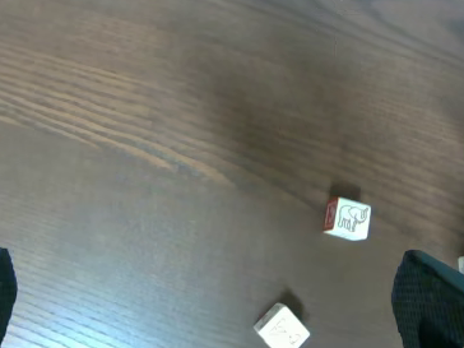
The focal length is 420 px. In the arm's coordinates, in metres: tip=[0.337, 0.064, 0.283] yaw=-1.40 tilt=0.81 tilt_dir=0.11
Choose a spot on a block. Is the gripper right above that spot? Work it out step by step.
Block: pixel (346, 212)
Spot straight below the gripper: (175, 274)
Error right in the image: about 0.148 m
Error up in the image: about 0.054 m
Image right, in the arm's axes = (cos(yaw), sin(yaw)) = (cos(-1.40), sin(-1.40)) = (0.170, -0.985)
Image up, in the arm's axes = (-sin(yaw), cos(yaw)) = (0.985, 0.170)
Move = error right * image right + error up * image up = 0.148 * (0.170, -0.985) + 0.054 * (0.985, 0.170) = (0.078, -0.137) m
Target = tip + move = (0.337, 0.064) + (0.078, -0.137) = (0.415, -0.073) m
Distance to move = sqrt(0.078^2 + (-0.137)^2) = 0.158 m
Lined up (within 0.02 m)? 0.158 >= 0.02, so no
